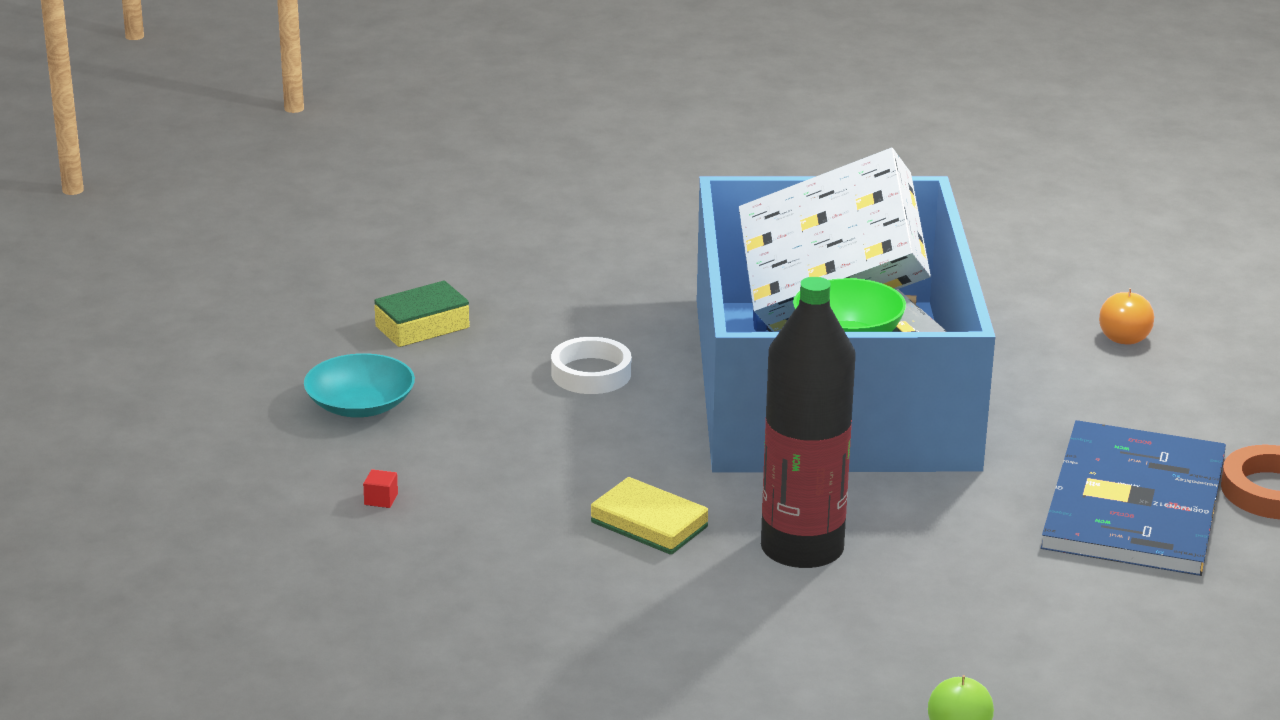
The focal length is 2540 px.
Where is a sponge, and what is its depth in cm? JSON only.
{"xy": [421, 313], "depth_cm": 302.7}
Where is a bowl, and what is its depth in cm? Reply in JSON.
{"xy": [359, 384], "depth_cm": 294.5}
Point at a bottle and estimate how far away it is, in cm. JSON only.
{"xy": [808, 434], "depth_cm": 255.4}
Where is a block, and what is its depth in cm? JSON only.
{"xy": [380, 488], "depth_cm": 271.4}
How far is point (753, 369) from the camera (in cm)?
273.1
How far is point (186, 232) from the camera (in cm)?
329.1
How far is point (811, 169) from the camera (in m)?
3.476
